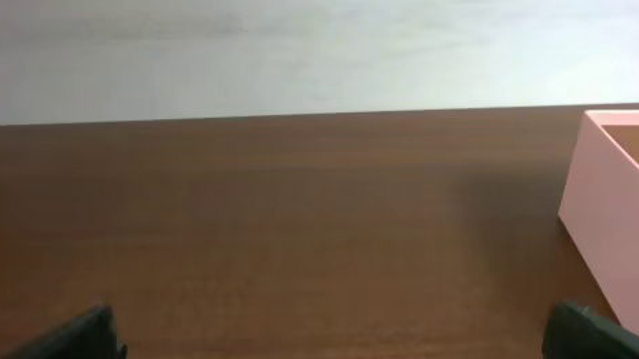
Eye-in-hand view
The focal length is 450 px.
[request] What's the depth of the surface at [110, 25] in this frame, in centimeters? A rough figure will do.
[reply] approximately 59 cm
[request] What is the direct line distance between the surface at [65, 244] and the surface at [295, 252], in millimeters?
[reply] approximately 212 mm
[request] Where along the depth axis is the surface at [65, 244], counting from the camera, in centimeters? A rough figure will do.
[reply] approximately 41 cm
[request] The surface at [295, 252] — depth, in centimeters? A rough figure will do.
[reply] approximately 38 cm
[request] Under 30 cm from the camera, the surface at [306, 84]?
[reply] no
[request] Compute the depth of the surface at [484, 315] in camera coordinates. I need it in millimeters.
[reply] approximately 304 mm
